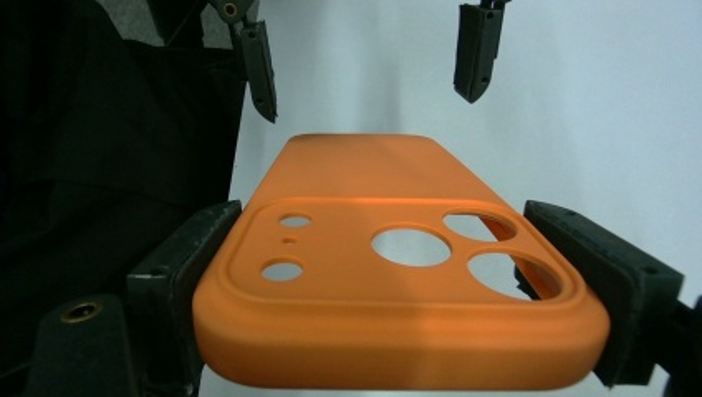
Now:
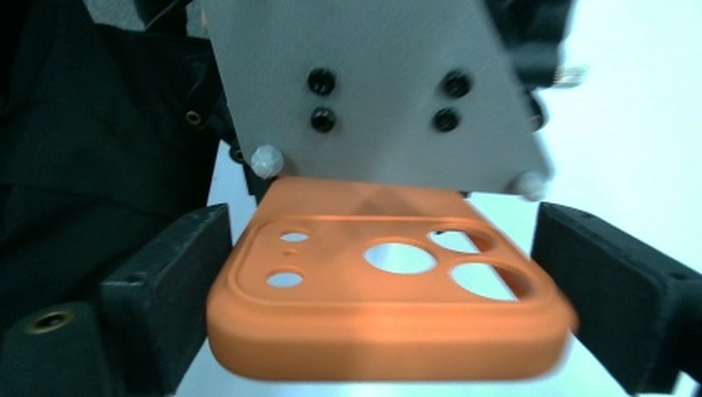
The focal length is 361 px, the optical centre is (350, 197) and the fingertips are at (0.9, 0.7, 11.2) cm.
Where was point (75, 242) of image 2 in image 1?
[111, 234]
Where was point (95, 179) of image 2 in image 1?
[127, 174]
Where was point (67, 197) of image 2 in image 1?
[102, 192]
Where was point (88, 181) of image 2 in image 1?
[121, 176]
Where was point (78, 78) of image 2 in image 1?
[109, 85]
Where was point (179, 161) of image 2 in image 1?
[202, 156]
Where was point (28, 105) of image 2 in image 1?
[66, 109]
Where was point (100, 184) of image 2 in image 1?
[131, 179]
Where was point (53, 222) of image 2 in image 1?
[91, 215]
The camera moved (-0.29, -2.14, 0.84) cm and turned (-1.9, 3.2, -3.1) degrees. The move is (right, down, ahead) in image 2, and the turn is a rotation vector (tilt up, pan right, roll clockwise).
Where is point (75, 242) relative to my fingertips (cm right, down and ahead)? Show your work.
Match in image 1: (111, 234)
Lens distortion: small
With the camera's turn undone = (111, 234) rotated by (1.9, -3.2, 3.1) degrees = (80, 209)
Shift in y = 209 - 242 = -33 px
Pixels from centre = 209 - 197 = 12 px
Depth = (focal length * move down - pixels from centre * move ahead) / shift = (361 * (-2.14) - 12 * 0.84) / (-33) = (-772.54 - 10.08) / (-33) = -782.62 / (-33) = 23.7 cm
Right of the camera: about -18.3 cm
Down from the camera: about 2.9 cm
From the fingertips = (right, down, depth) - fingertips = (-18.3, 2.9, 23.7) - (0.9, 0.7, 11.2) = (-19.2, 2.2, 12.5) cm
Would the fingertips close on that exact spot? no
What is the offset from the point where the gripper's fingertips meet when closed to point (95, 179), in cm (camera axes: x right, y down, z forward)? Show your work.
Match in image 1: (127, 174)
Lens distortion: small
With the camera's turn undone = (127, 174) rotated by (1.9, -3.2, 3.1) degrees = (99, 148)
Shift in y = 148 - 179 = -31 px
Pixels from centre = 148 - 197 = -49 px
Depth = (focal length * move down - pixels from centre * move ahead) / shift = (361 * (-2.14) - (-49) * 0.84) / (-31) = (-772.54 - (-41.16)) / (-31) = -731.38 / (-31) = 23.6 cm
Right of the camera: about -16.9 cm
Down from the camera: about -1.2 cm
From the fingertips = (right, down, depth) - fingertips = (-16.9, -1.2, 23.6) - (0.9, 0.7, 11.2) = (-17.8, -1.9, 12.4) cm
Would the fingertips close on that exact spot? no
